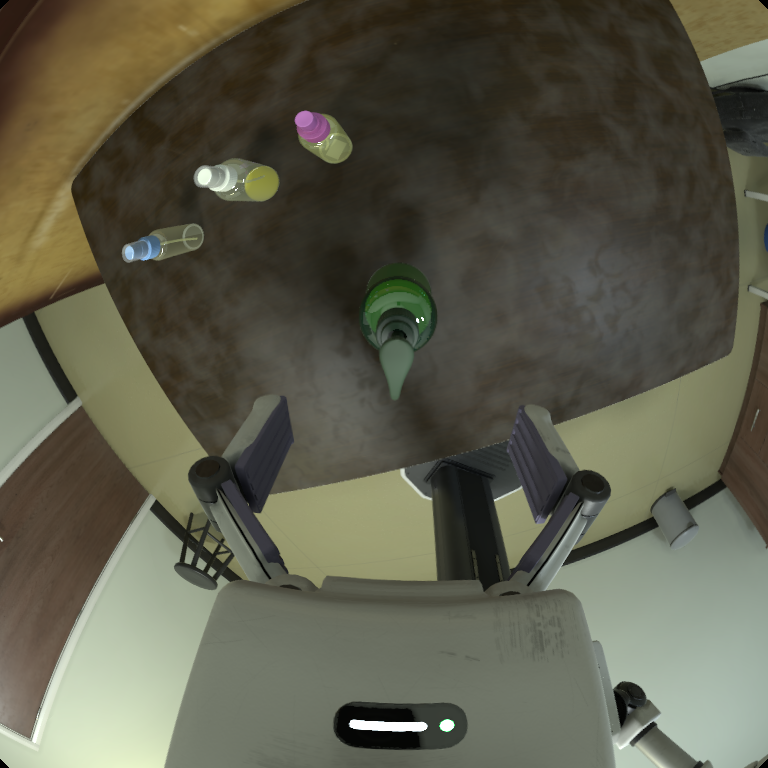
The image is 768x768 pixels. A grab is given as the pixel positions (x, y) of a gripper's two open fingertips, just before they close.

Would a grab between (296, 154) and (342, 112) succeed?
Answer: Yes

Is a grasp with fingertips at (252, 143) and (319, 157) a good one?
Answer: No

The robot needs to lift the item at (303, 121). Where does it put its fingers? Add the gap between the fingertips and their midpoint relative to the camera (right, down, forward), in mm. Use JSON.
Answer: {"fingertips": [[288, 139], [344, 121]], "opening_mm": 44, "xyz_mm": [-50, -188, 184]}

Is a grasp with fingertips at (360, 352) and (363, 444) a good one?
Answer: No

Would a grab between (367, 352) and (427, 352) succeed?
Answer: Yes

